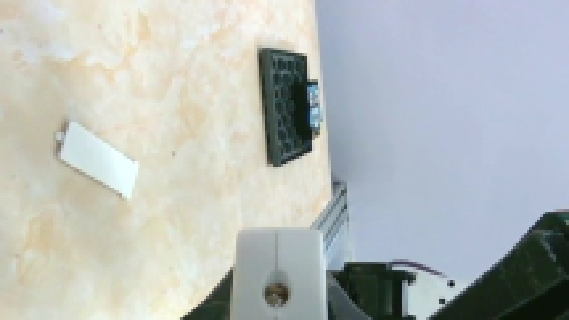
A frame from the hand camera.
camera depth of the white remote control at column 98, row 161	27.0 cm
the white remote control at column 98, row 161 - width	2.4 cm
